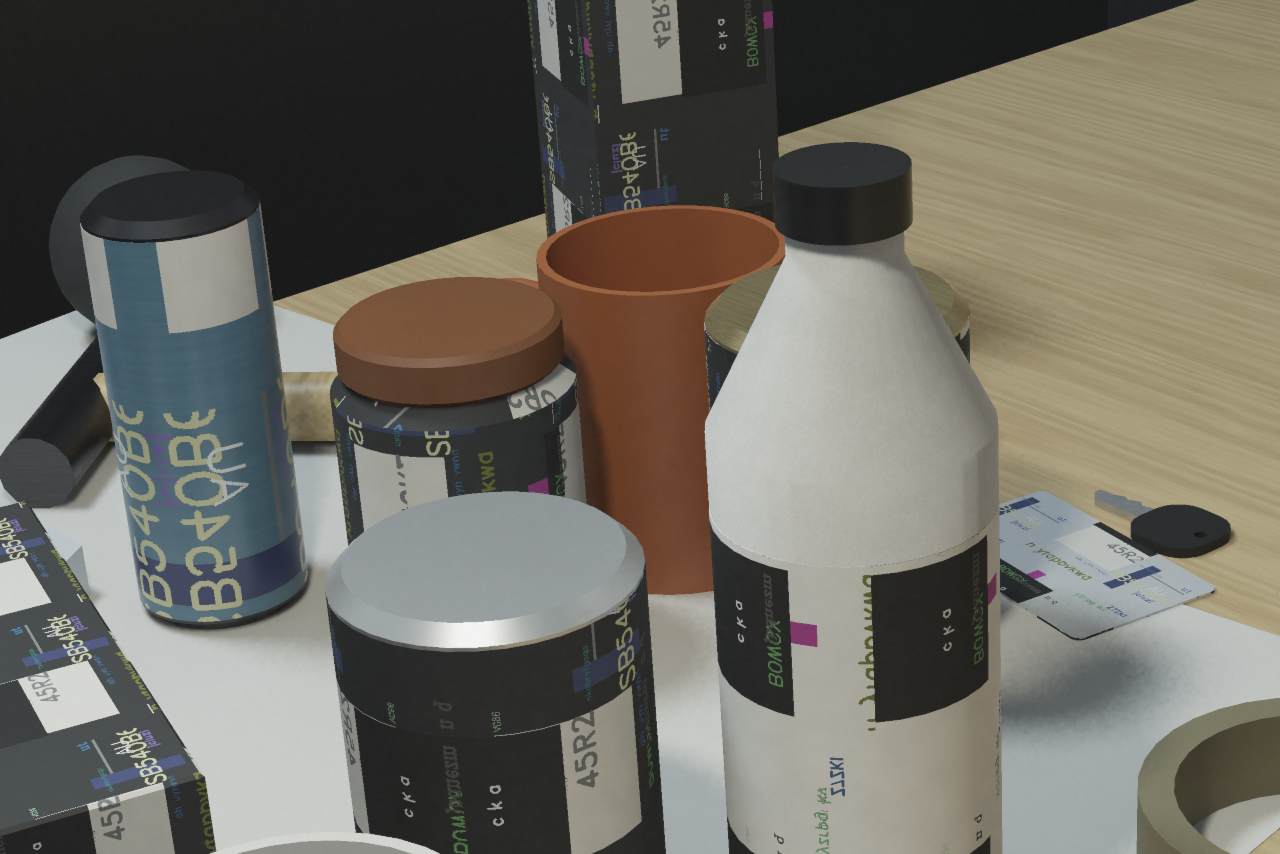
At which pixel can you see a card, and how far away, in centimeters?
(1083, 569), 82.0 centimeters

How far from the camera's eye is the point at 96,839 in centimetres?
54.7

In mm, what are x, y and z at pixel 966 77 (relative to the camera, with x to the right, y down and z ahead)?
(159, -170, 1292)

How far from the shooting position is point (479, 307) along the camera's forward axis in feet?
2.523

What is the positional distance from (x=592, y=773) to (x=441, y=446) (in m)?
0.163

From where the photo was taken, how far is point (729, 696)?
0.613 meters

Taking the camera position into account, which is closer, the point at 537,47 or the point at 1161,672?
the point at 1161,672

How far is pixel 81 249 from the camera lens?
1009 millimetres

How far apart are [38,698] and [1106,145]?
71.5cm

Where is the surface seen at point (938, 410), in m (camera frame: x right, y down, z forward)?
(0.064, -0.004, 0.573)

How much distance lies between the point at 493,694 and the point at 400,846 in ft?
0.261

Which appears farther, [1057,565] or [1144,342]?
[1144,342]

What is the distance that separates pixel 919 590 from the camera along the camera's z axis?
0.580m

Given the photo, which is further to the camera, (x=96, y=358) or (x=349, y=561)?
(x=96, y=358)

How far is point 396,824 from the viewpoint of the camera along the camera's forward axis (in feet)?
2.000

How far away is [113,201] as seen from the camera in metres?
0.785

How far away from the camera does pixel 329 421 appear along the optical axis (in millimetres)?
929

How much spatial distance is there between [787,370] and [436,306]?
22.0 cm

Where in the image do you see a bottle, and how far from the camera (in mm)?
(855, 540), 573 mm
